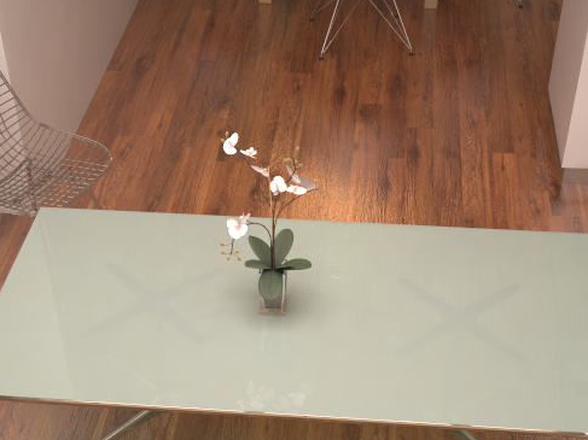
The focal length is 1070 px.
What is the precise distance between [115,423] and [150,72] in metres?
2.61

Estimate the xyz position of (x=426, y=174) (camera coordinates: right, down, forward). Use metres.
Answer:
(0.60, -0.20, 4.91)

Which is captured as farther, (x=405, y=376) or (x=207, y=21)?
(x=207, y=21)

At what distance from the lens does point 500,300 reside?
3234 mm

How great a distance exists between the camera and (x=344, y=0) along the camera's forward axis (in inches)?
256

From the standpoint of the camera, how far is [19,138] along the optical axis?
4.45 m

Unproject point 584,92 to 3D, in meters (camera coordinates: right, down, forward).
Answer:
(1.20, -0.52, 4.58)

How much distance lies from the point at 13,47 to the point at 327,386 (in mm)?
2182

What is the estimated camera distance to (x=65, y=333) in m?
3.11

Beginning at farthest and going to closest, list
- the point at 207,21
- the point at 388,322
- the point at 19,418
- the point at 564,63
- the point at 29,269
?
the point at 207,21
the point at 564,63
the point at 19,418
the point at 29,269
the point at 388,322

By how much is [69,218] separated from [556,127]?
2451 mm

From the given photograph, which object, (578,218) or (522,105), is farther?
(522,105)

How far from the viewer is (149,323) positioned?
315 cm

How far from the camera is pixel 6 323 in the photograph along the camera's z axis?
3149 mm

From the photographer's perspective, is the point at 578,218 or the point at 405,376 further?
the point at 578,218

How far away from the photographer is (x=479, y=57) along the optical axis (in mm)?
5882

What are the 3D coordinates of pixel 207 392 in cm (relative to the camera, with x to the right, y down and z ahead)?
(-24, 47, 290)

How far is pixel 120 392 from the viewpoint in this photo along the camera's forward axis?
2898 millimetres

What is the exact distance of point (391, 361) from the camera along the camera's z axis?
3.00 meters

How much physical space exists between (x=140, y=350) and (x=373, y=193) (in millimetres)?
1968

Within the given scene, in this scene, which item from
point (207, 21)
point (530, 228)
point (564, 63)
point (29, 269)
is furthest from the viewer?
point (207, 21)

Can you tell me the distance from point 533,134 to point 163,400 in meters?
2.91

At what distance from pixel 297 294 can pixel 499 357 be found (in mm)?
644
